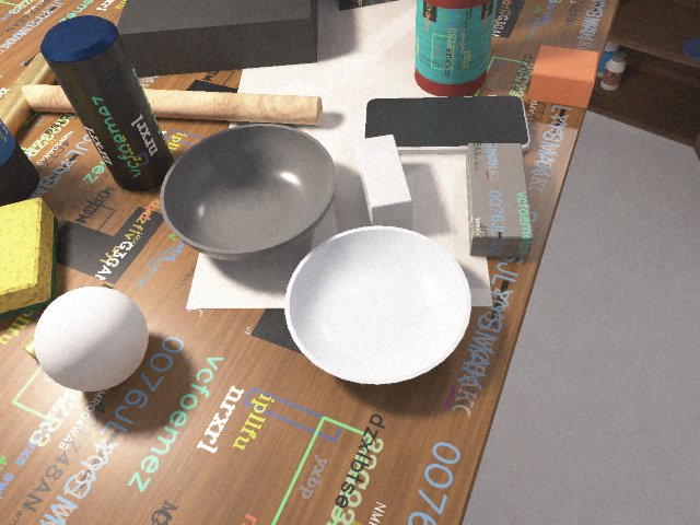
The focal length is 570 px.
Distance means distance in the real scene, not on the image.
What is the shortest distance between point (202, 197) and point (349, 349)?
18.3 cm

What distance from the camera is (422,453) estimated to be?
342mm

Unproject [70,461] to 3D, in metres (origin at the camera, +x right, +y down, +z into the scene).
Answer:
(-0.173, 0.123, 0.356)

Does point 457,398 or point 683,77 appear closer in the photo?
point 457,398

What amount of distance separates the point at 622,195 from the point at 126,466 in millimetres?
1255

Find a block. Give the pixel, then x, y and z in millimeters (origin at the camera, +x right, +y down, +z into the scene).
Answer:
(563,76), at (184, -161, 493)

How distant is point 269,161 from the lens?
48.2 centimetres

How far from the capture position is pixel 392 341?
0.38m

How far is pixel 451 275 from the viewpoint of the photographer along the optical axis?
393 millimetres

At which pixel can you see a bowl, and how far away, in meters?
(248, 191), 0.474 meters

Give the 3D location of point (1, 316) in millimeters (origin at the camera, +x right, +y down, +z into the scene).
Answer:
(-255, 40, 419)

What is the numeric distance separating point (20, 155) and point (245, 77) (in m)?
0.22

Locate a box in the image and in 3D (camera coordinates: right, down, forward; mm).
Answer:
(384, 183), at (26, -60, 430)

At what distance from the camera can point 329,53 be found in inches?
23.14

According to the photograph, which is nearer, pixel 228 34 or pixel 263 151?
pixel 263 151

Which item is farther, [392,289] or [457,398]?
[392,289]

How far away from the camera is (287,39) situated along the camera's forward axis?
0.56 m

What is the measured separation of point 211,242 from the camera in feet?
1.44

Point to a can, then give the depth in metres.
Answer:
(108, 100), 0.413 metres

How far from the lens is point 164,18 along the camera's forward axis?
557 millimetres

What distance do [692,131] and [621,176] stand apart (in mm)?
243
